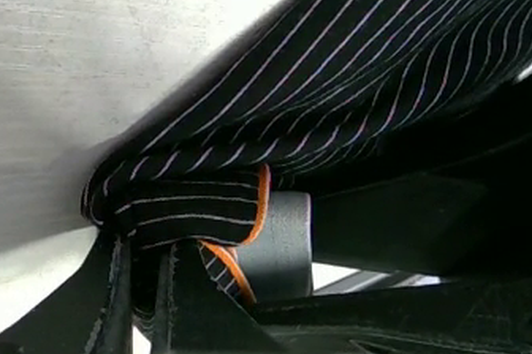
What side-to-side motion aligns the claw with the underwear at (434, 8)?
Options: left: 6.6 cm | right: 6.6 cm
right: 6.6 cm
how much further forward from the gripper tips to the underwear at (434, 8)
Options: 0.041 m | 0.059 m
0.041 m
